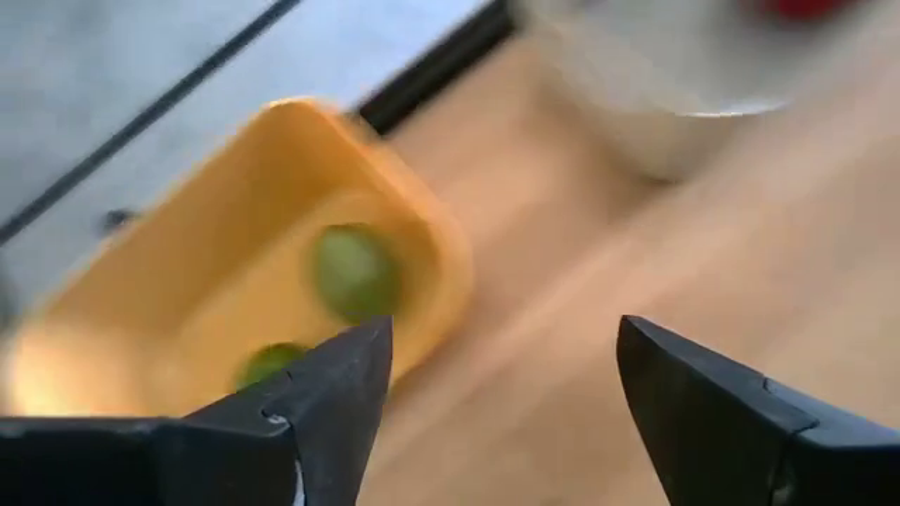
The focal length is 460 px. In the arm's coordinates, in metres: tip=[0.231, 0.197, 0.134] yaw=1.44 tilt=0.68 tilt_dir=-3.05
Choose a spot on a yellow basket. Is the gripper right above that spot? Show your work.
Yellow basket: pixel (184, 241)
Spot straight below the gripper: (523, 377)
Gap right in the image ≈ -0.196 m
Gap up in the image ≈ 0.077 m
Image right, in the arm's axes = (cos(yaw), sin(yaw)) = (cos(1.44), sin(1.44)) = (0.130, 0.991)
Image up, in the arm's axes = (-sin(yaw), cos(yaw)) = (-0.991, 0.130)
Move = gap right × image right + gap up × image up = -0.196 × (0.130, 0.991) + 0.077 × (-0.991, 0.130) = (-0.102, -0.184) m
Target = tip + move = (0.231, 0.197) + (-0.102, -0.184) = (0.129, 0.013) m
Length of the move = √((-0.102)² + (-0.184)²) = 0.210 m
Lined up (within 0.02 m)? 0.210 ≥ 0.02, so no
